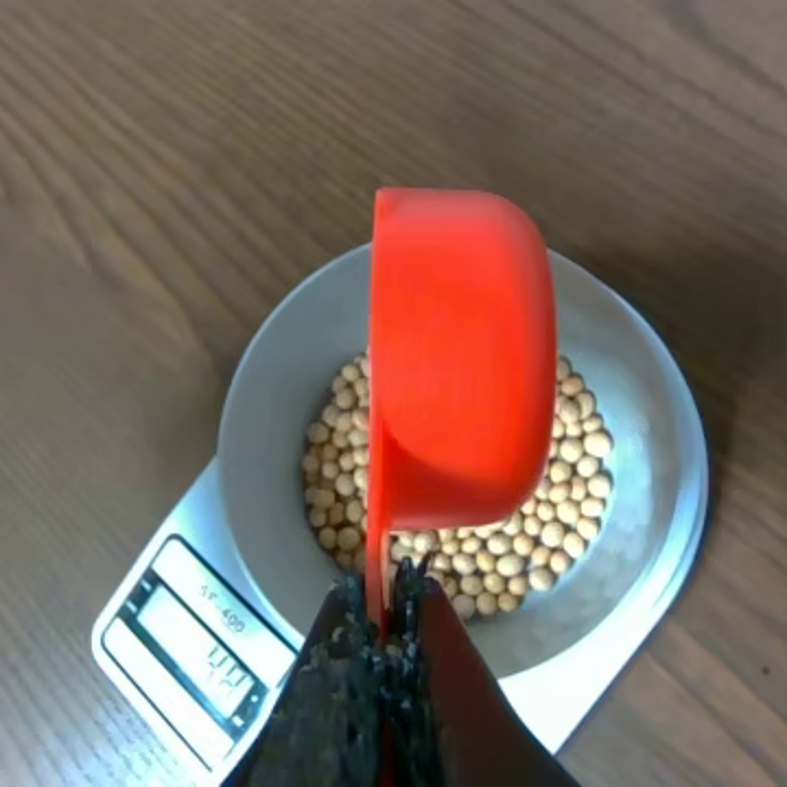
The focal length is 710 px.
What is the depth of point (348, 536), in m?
0.217
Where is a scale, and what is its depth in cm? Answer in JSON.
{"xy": [193, 645], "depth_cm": 25.7}
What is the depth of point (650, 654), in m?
0.232
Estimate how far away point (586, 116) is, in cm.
27.9
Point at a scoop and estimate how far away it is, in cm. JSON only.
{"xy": [462, 324], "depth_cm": 9.6}
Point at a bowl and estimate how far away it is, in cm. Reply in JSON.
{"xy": [311, 337], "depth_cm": 21.3}
